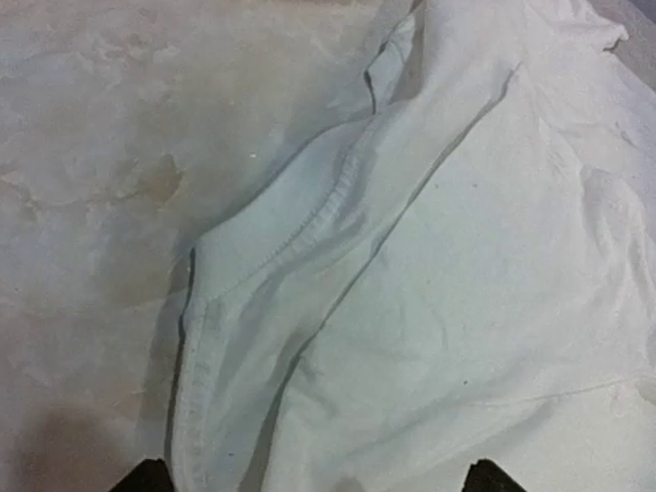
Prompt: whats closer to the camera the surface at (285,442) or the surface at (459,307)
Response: That's the surface at (285,442).

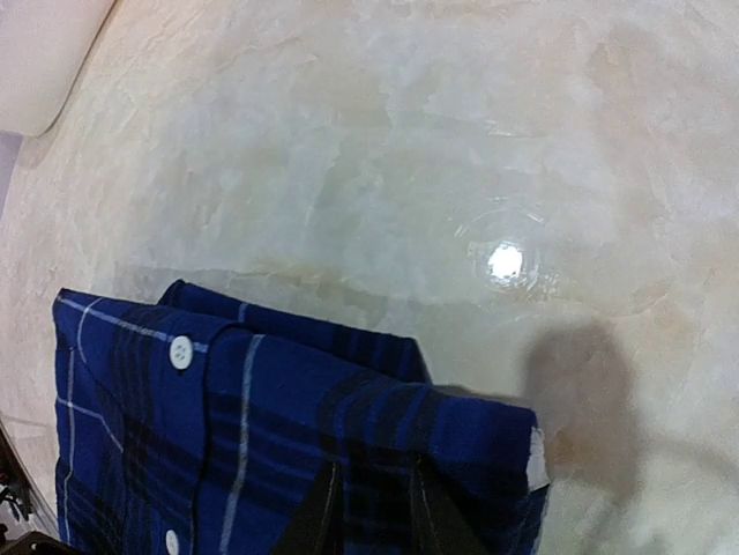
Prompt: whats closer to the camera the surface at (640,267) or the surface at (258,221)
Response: That's the surface at (640,267).

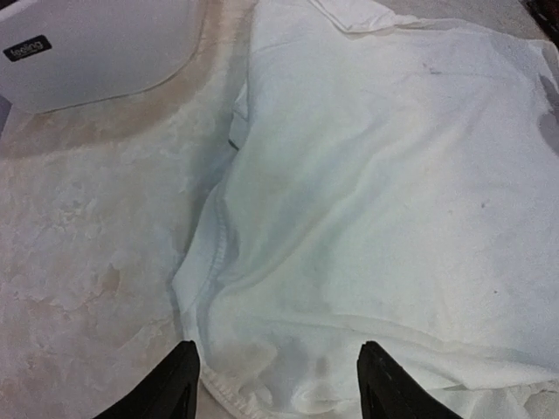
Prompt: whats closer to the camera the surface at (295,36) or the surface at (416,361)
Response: That's the surface at (416,361).

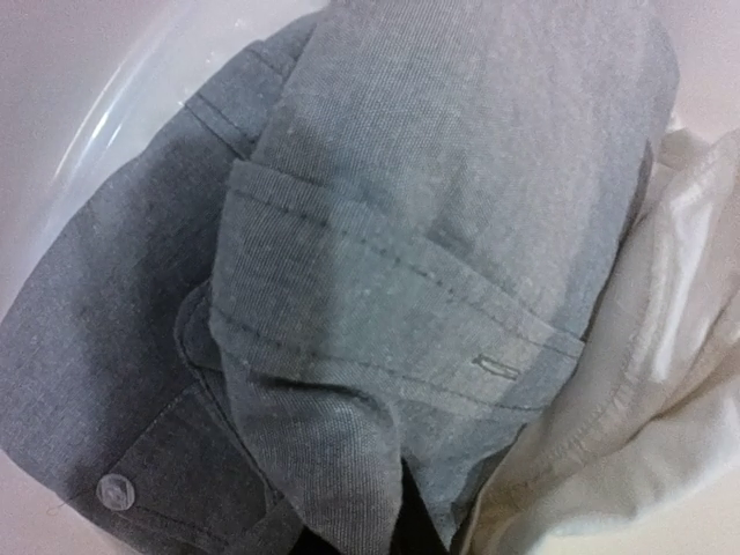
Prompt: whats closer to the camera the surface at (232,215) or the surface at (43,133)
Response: That's the surface at (232,215).

